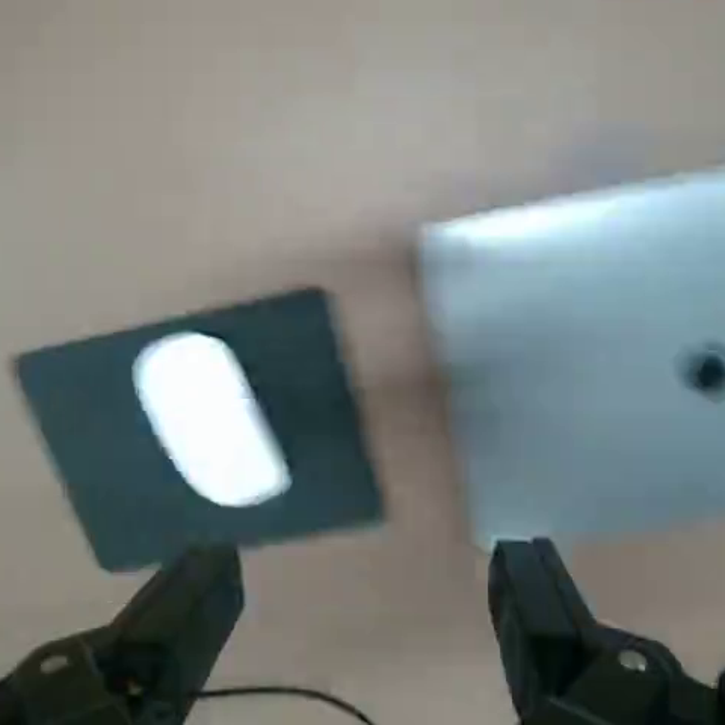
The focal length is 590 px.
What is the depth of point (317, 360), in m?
0.36
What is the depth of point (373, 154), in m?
0.32
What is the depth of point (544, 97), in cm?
31.1
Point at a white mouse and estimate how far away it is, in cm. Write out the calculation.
Position in the image: (194, 388)
Opposite edges: (167, 336), (248, 505)
Size in pixels = sqrt((248 - 167)**2 + (505 - 336)**2) = 187 px
Physical size ~ 11.9 cm
Distance from the camera = focal length * physical size / size in pixels = 590 * 11.9 / 187 = 37.5 cm
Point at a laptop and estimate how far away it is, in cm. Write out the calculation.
Position in the image: (663, 348)
Opposite edges: (648, 182), (703, 519)
Size in pixels = sqrt((703 - 648)**2 + (519 - 182)**2) = 341 px
Physical size ~ 21.2 cm
Distance from the camera = focal length * physical size / size in pixels = 590 * 21.2 / 341 = 36.7 cm
